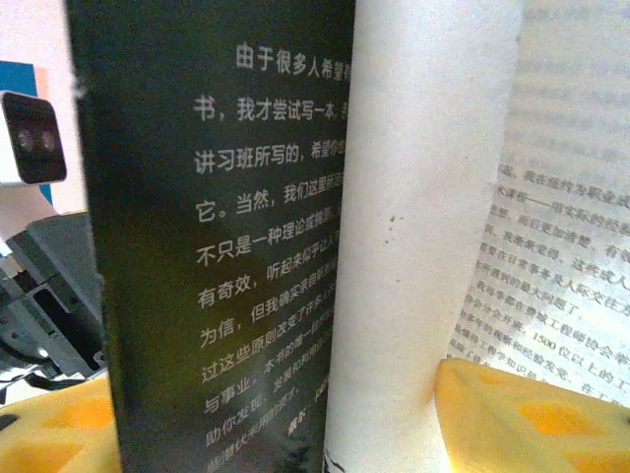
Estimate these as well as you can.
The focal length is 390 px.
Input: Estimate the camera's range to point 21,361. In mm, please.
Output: 190mm
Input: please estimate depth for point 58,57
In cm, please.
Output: 59.4cm
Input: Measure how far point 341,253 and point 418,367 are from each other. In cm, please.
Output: 3.2cm
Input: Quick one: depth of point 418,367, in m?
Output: 0.089m
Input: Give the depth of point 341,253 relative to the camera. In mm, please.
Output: 88mm
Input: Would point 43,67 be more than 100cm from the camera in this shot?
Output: nope
